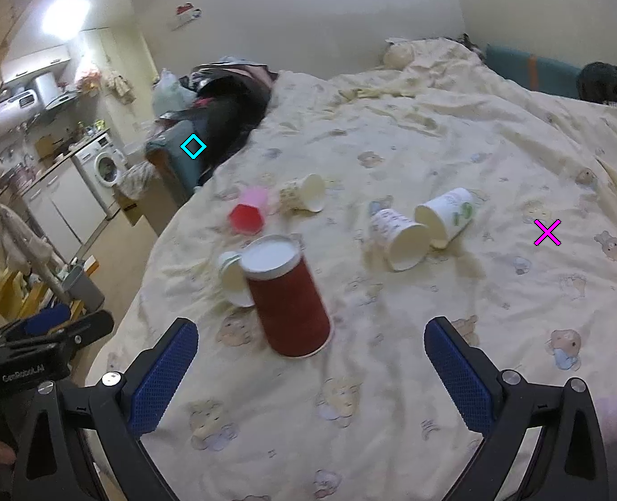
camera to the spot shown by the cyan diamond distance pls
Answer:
0.70 metres
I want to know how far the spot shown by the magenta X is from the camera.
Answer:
0.30 metres
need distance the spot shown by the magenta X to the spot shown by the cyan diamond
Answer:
0.84 metres
